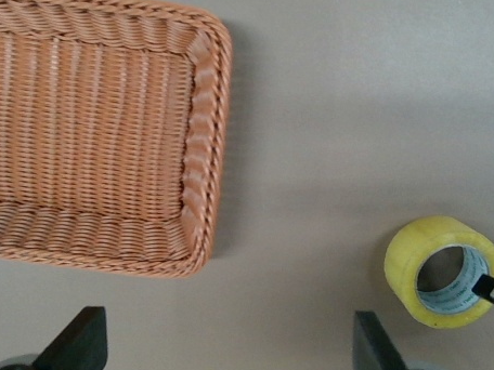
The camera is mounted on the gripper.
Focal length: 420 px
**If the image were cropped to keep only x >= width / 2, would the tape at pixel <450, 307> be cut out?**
No

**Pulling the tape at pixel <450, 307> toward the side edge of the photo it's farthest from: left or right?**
Left

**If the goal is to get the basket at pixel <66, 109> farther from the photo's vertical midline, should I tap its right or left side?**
Right

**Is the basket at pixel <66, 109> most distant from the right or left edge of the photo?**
Right

